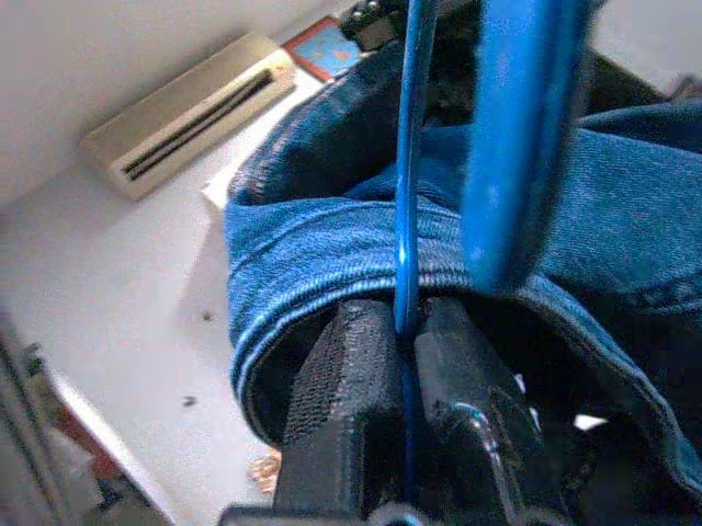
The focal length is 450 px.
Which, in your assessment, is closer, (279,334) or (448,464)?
(448,464)

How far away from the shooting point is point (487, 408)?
0.048 m

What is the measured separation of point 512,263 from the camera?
1.72 inches

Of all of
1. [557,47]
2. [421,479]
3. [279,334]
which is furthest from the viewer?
[279,334]

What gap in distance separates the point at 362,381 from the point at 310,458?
0.40 inches

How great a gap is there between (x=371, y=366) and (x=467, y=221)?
2.0 cm

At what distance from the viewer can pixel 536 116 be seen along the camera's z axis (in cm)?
3.8

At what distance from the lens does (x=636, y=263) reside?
0.326 ft

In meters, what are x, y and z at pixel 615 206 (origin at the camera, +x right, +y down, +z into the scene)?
(0.062, -0.013, 0.105)

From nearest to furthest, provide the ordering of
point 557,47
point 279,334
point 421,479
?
point 557,47
point 421,479
point 279,334

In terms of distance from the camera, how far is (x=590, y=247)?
0.326ft

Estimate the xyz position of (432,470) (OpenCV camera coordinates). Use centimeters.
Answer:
(1.0, 2.6, 5.5)

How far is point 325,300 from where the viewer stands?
7.8 centimetres

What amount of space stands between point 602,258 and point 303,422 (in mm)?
81

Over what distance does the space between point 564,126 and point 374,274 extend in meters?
0.039

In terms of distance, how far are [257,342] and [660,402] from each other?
0.075 metres

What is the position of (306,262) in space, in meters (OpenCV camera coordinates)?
(-0.009, 0.000, 0.089)

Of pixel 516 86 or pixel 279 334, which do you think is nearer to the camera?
pixel 516 86

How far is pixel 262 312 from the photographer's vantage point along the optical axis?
0.084 metres

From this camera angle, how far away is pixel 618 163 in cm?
10.9

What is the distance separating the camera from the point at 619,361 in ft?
0.257

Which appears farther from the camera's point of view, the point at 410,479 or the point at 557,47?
the point at 410,479

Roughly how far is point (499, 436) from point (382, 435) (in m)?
0.013
